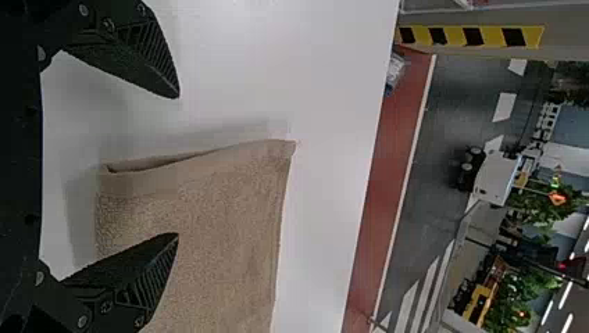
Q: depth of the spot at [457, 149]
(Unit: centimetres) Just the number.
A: 401.1
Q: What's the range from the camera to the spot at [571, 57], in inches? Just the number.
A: 72.2
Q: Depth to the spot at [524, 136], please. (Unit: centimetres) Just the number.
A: 905.8
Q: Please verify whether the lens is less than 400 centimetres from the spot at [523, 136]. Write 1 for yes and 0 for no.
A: 0
